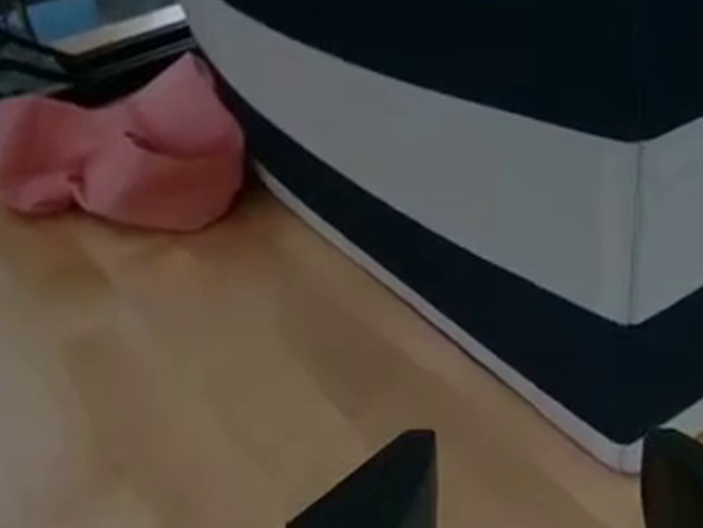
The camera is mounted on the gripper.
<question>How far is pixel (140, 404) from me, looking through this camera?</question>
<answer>0.369 m</answer>
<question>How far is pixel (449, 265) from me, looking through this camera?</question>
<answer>0.314 m</answer>
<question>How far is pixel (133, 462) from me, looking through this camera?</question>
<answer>0.340 m</answer>
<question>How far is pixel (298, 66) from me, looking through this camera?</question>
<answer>0.344 m</answer>
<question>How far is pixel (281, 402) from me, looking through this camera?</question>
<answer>0.352 m</answer>
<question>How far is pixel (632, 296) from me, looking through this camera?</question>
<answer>0.227 m</answer>
